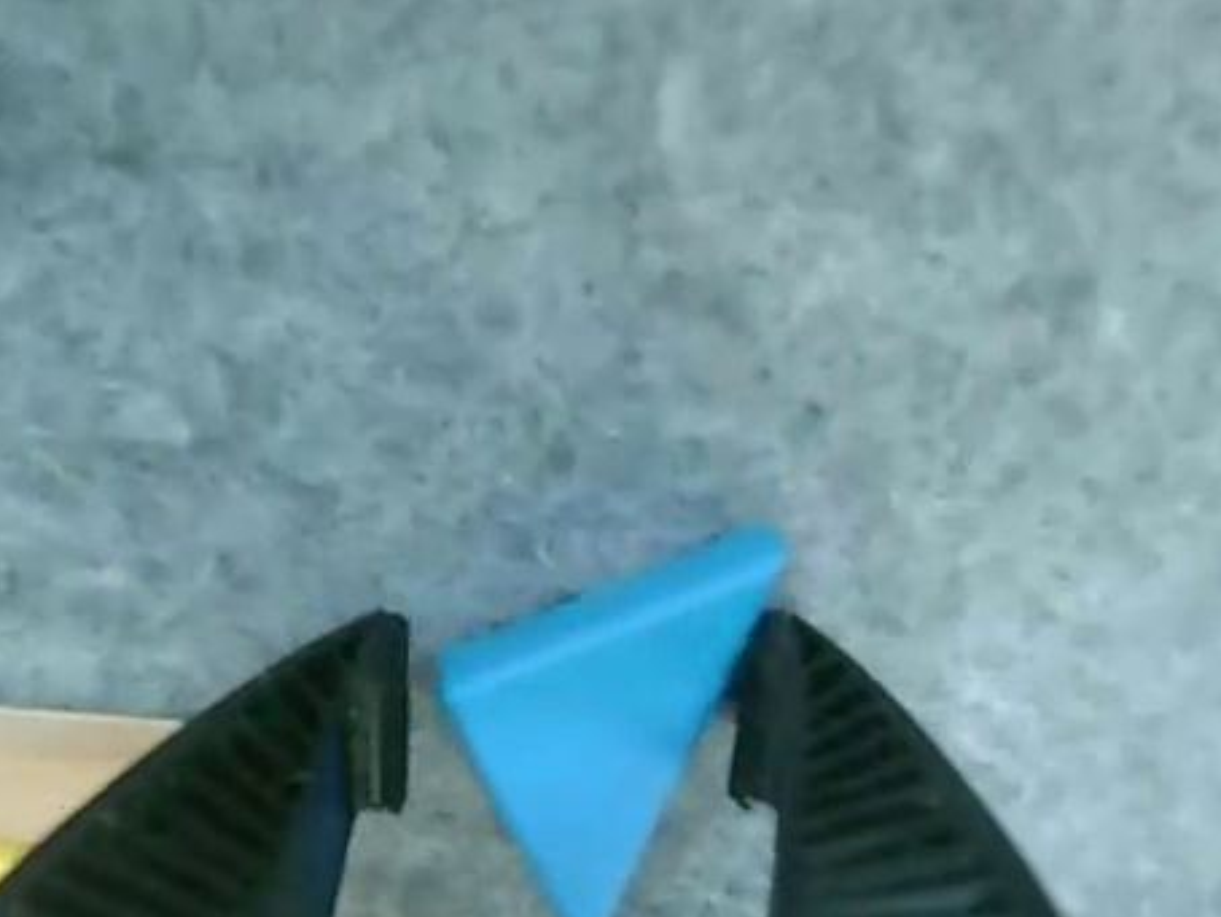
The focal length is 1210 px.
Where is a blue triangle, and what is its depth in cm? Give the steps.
Pixel: (579, 705)
Opposite edges: (470, 643), (690, 750)
Span in the image = √((690 − 470)² + (750 − 643)²) = 245 px
Physical span ≈ 2.3 cm
Distance from the camera = focal length × physical span / span in the image = 1210 × 2.3 / 245 = 11.4 cm
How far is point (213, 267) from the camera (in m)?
0.110
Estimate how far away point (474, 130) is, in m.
0.105
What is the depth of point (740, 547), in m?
0.113
